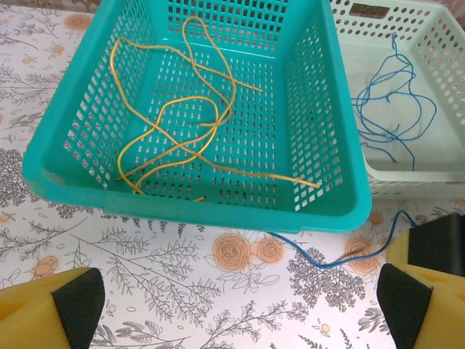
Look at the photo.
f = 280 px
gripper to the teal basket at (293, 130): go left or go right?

From the hand's current position, the teal basket at (293, 130) is to the right.

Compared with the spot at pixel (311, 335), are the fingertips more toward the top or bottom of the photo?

The fingertips are nearer the top of the photo than the spot at pixel (311, 335).

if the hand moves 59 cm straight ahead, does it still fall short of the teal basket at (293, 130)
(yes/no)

No

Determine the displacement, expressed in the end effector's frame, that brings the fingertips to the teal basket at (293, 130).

The hand-frame displacement from the fingertips to the teal basket at (293, 130) is 7.1 cm to the right, 3.5 cm down and 28.1 cm forward.

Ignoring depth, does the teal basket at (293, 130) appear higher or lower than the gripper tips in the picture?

In the picture, the teal basket at (293, 130) appears higher than the gripper tips.

